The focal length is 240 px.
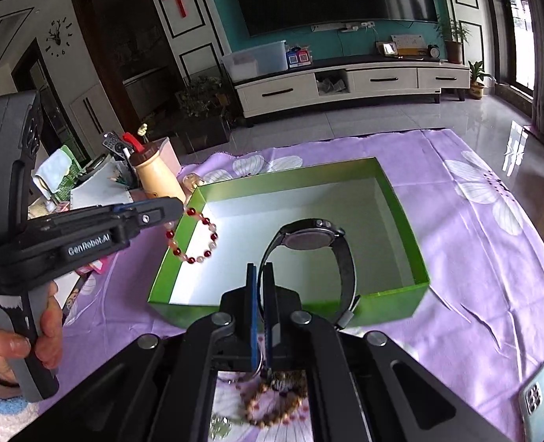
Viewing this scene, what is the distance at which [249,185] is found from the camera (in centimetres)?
35.8

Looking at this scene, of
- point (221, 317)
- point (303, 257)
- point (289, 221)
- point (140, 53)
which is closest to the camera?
point (221, 317)

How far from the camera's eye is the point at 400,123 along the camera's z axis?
4.591 ft

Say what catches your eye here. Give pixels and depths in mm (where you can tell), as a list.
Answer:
- round dark dial (310,238): 135 mm
- pale green smartphone (543,401)

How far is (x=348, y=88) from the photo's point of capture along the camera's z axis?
5.146ft

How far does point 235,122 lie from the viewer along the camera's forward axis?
1.90 m

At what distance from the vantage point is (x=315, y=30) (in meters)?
1.49

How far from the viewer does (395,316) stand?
208 mm

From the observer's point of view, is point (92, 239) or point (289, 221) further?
point (289, 221)

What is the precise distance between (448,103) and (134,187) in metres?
2.29

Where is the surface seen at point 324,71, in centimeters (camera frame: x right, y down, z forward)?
(41.7, -113.1, 157.0)

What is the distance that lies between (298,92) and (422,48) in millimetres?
1273

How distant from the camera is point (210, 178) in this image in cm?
52.6

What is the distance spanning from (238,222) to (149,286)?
0.18 m

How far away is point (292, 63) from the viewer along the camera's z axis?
5.054 feet

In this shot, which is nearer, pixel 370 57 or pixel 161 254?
pixel 161 254

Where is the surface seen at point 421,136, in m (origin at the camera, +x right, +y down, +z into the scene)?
(0.343, -0.187, 0.453)

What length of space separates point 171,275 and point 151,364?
0.23 metres
